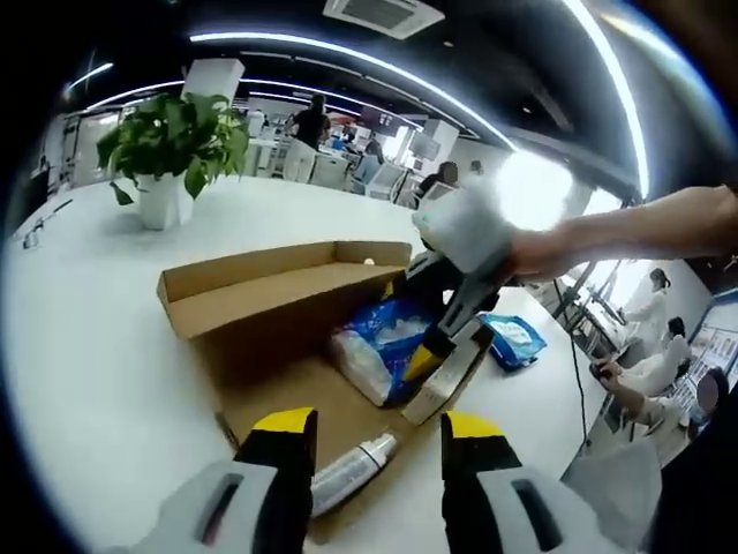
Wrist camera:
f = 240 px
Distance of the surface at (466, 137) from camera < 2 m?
no

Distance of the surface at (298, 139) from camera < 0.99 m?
no

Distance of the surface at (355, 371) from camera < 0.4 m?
yes

